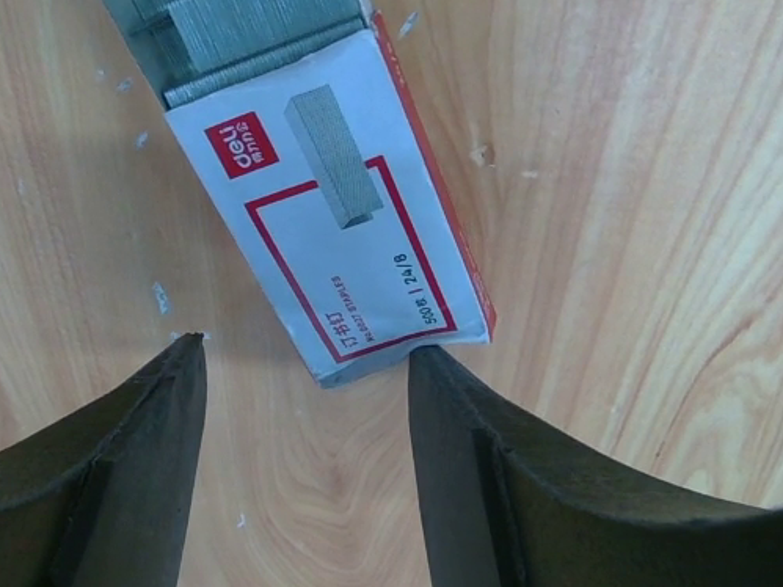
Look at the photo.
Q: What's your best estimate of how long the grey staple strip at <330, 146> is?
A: It measures roughly 2.5cm.
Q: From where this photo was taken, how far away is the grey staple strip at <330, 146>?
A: Looks like 11.4cm.
